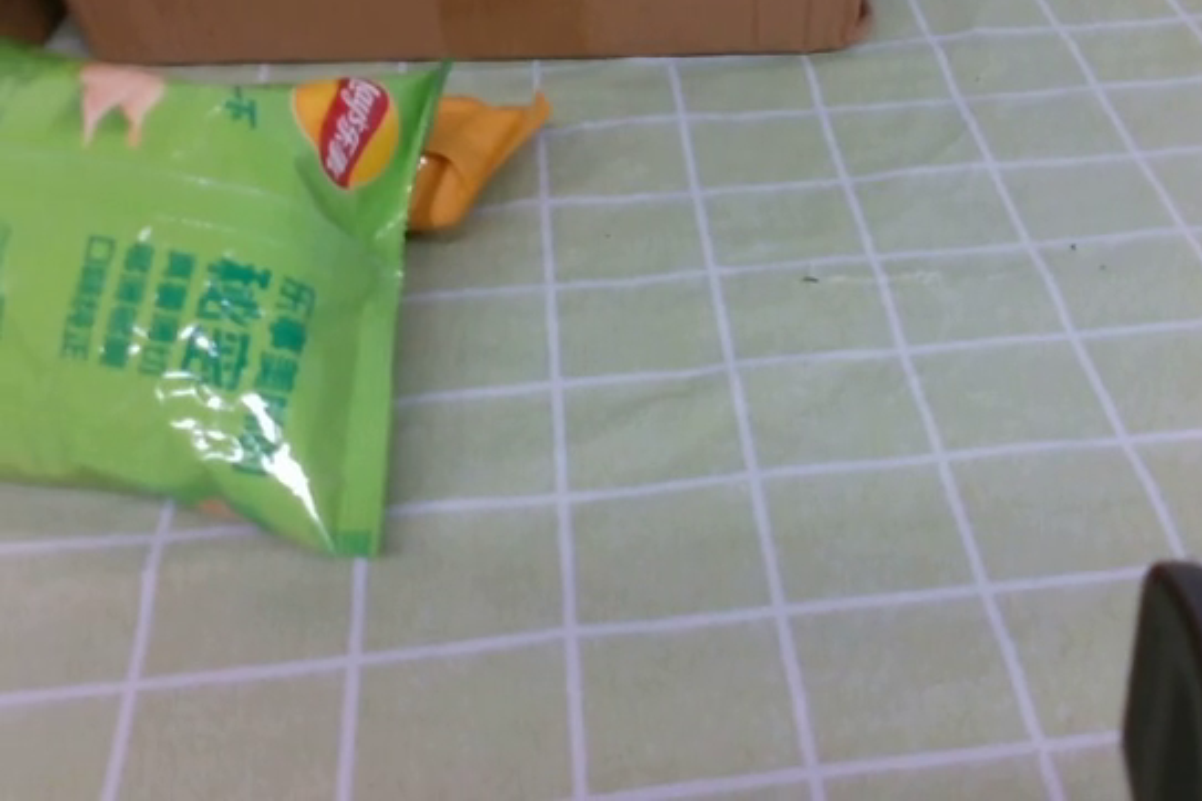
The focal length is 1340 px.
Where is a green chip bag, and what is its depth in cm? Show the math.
Position in the image: (204, 235)
Edges: (198, 506), (222, 86)
Size in the image = sqrt((222 - 198)**2 + (506 - 86)**2) = 421 px
Real size ~ 10.1 cm
Depth = focal length * real size / size in the image = 1340 * 10.1 / 421 = 32.1 cm
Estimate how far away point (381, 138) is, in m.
0.35
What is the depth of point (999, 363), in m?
0.38
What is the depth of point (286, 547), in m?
0.33
